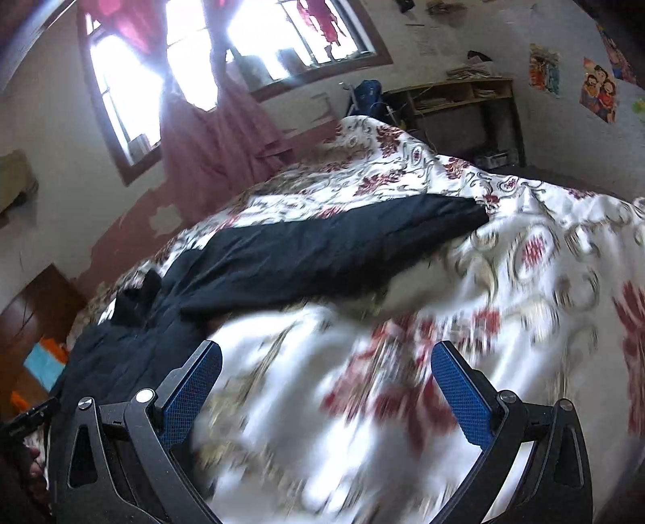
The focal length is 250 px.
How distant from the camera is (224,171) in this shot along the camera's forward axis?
3.663 feet

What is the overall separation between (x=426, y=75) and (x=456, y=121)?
0.382 meters

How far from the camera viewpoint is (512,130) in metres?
1.242

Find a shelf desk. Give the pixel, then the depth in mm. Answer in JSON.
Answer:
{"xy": [456, 105], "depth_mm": 955}

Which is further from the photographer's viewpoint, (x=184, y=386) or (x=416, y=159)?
(x=416, y=159)

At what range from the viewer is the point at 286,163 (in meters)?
1.196

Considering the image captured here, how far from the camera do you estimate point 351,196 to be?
2.314 ft

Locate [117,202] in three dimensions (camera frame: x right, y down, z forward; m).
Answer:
(-1.172, -0.391, 1.014)

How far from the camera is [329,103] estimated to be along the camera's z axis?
1.143 meters

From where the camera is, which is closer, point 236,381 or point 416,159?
point 236,381

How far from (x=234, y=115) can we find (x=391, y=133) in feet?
2.533

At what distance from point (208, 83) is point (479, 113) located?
1.778 m

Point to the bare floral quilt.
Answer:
(504, 290)

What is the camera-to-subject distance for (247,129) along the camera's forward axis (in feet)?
3.429

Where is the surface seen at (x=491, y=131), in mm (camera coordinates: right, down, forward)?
(1259, -1049, 1322)

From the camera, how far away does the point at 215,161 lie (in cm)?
107.9

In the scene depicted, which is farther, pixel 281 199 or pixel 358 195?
pixel 281 199

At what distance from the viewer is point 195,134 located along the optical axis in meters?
0.988

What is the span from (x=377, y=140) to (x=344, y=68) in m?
0.667
